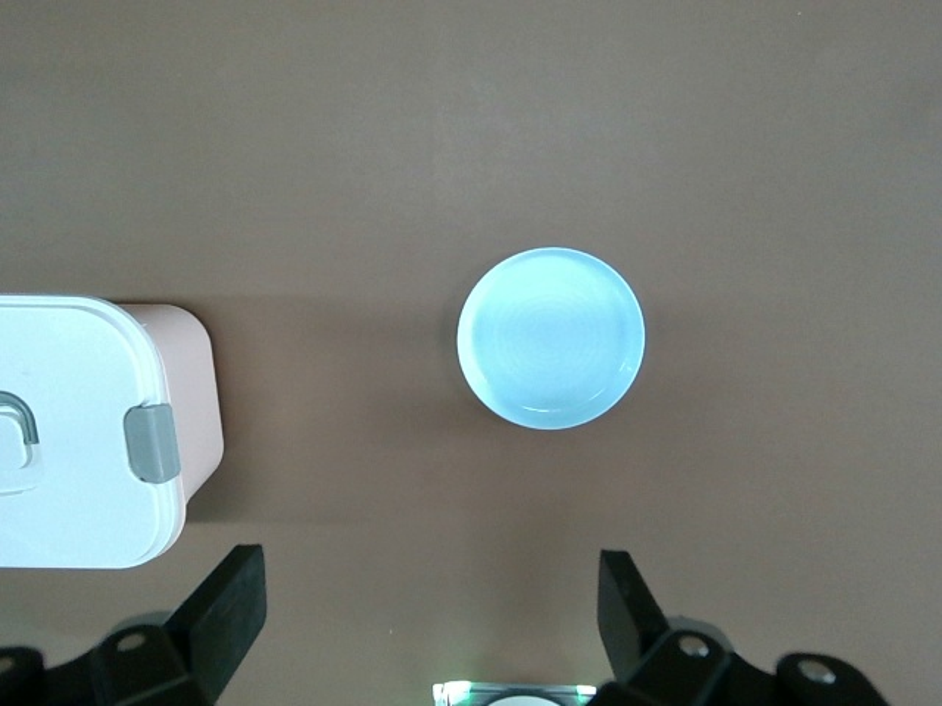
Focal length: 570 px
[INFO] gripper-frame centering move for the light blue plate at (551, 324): Right: 9.1 cm / up: 4.3 cm.
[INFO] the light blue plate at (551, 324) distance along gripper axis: 41.1 cm.
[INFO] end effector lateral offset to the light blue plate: Right: 9.1 cm.
